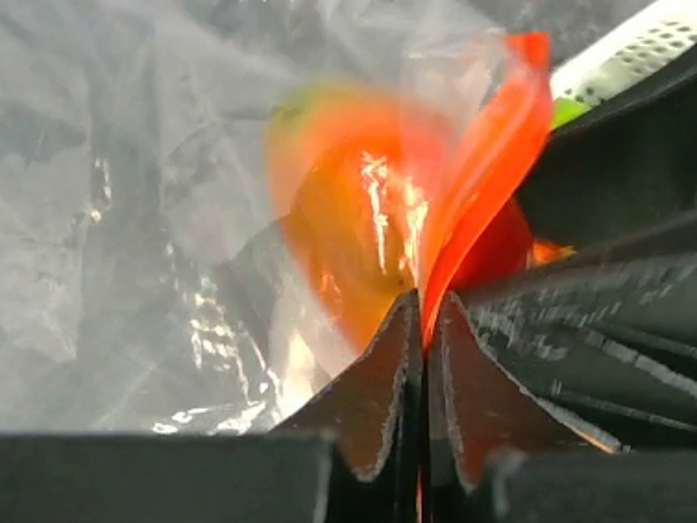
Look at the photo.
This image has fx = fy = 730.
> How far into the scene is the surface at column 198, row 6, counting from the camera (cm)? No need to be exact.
About 34 centimeters
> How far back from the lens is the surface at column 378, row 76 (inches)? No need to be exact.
About 15 inches
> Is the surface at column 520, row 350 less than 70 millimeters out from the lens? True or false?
False
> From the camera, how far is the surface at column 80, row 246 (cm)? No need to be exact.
About 32 centimeters
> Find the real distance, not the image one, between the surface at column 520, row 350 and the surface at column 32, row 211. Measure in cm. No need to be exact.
About 23 centimeters
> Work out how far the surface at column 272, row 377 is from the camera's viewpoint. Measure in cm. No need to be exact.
About 37 centimeters
